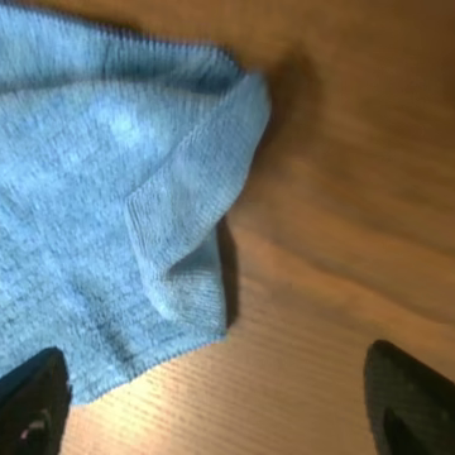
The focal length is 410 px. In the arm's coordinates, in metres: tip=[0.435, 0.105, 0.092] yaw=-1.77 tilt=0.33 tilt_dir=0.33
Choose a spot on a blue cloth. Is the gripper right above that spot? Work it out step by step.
Blue cloth: pixel (22, 200)
Spot straight below the gripper: (245, 267)
Gap right in the picture ≈ -0.111 m
Gap up in the picture ≈ 0.031 m
Picture right, in the arm's axes = (cos(yaw), sin(yaw)) = (cos(-1.77), sin(-1.77)) = (-0.198, -0.980)
Picture up, in the arm's axes = (-sin(yaw), cos(yaw)) = (0.980, -0.198)
Move = gap right · picture right + gap up · picture up = -0.111 · (-0.198, -0.980) + 0.031 · (0.980, -0.198) = (0.052, 0.103) m
Target = tip + move = (0.435, 0.105) + (0.052, 0.103) = (0.487, 0.208) m
Distance to move = √(0.052² + 0.103²) = 0.115 m
Lined up (within 0.02 m)? 0.115 ≥ 0.02, so no
